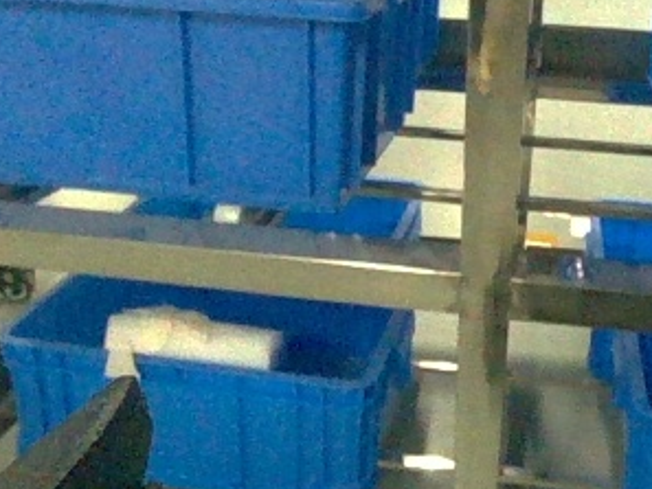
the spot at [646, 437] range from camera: 87.0cm.
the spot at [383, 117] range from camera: 84.0cm.
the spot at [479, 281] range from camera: 64.4cm.
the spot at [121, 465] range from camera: 9.6cm.
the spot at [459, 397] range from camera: 71.2cm.
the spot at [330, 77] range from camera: 66.8cm.
